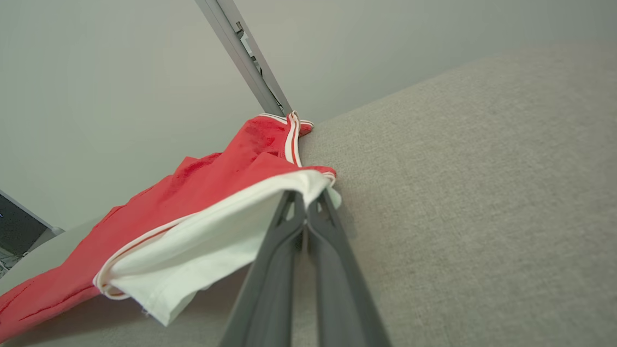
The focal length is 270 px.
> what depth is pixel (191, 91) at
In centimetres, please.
About 63.4 cm from the camera.
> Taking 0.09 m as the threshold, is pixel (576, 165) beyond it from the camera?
yes
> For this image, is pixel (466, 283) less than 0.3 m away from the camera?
yes
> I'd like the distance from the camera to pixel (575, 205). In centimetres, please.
Depth: 14.5 cm.
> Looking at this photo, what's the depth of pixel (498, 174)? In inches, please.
The depth is 7.1 in.
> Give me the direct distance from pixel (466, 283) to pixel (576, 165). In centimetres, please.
Best guess: 10.9 cm.
